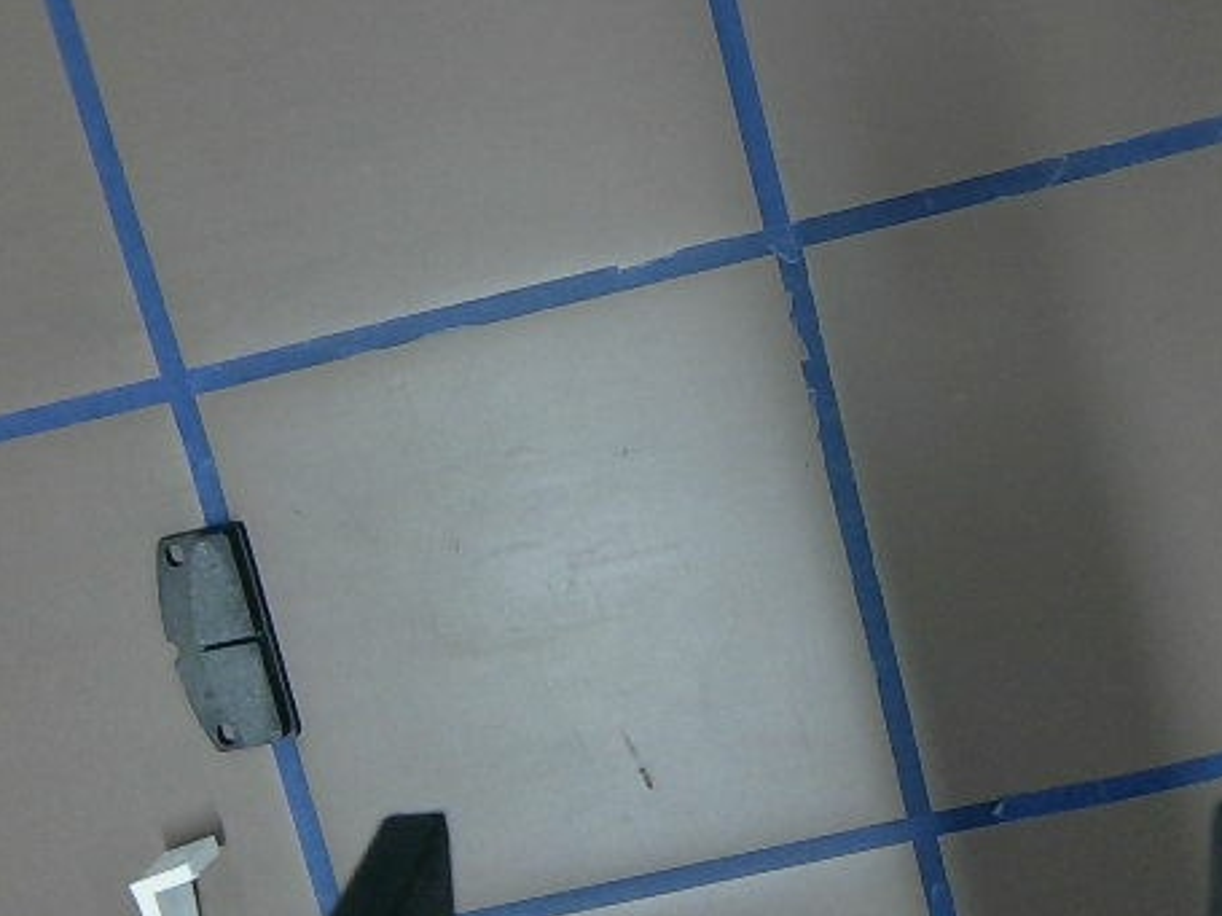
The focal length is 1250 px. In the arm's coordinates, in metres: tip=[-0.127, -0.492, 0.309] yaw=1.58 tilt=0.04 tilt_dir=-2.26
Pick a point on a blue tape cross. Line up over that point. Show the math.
Blue tape cross: pixel (89, 119)
Where the gripper would land: (789, 461)
Gap right in the picture ≈ -0.259 m
Gap up in the picture ≈ 0.135 m
Picture right, in the arm's axes = (cos(yaw), sin(yaw)) = (cos(1.58), sin(1.58)) = (-0.009, 1.000)
Picture up, in the arm's axes = (-sin(yaw), cos(yaw)) = (-1.000, -0.009)
Move = gap right · picture right + gap up · picture up = -0.259 · (-0.009, 1.000) + 0.135 · (-1.000, -0.009) = (-0.133, -0.260) m
Goal = tip + move = (-0.127, -0.492) + (-0.133, -0.260) = (-0.260, -0.752) m
Distance to move = √((-0.133)² + (-0.260)²) = 0.292 m
Already lined up (within 0.02 m)? 0.292 ≥ 0.02, so no
